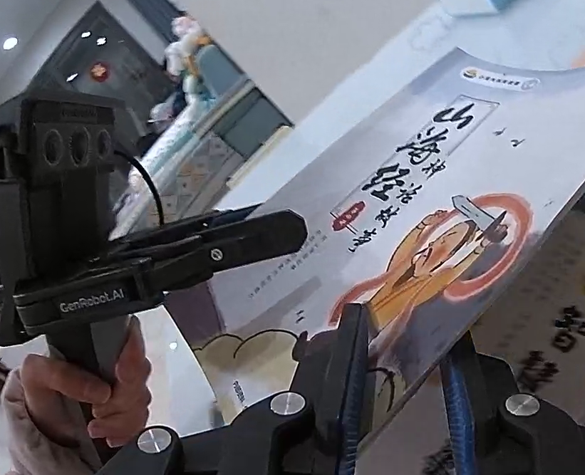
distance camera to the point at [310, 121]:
570 mm
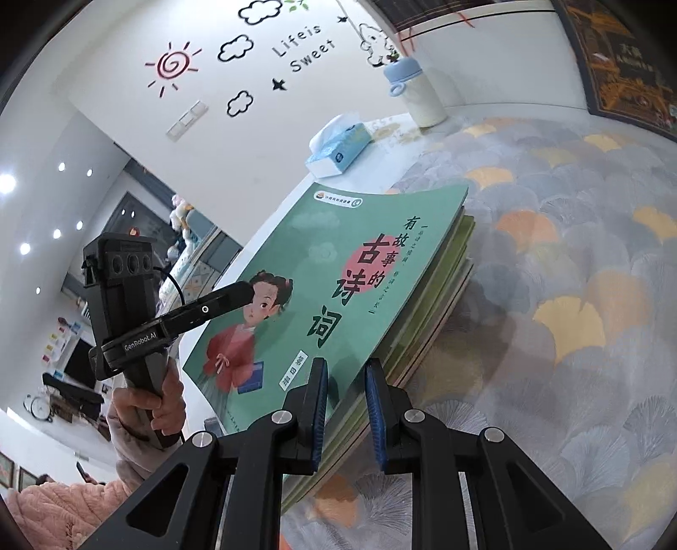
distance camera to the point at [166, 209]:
3634 mm
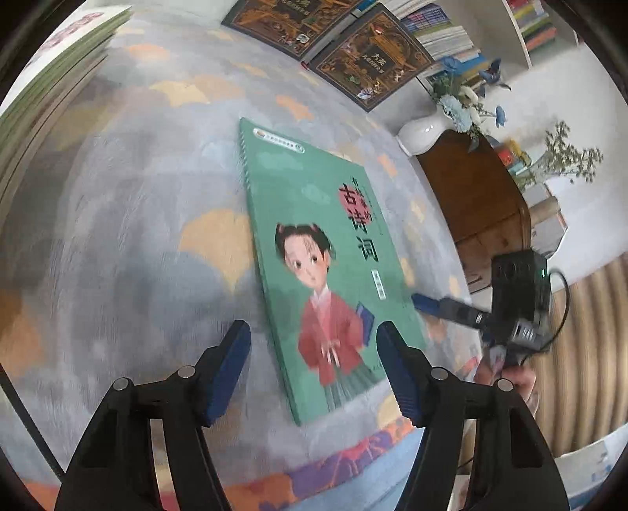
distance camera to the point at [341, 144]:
286 mm
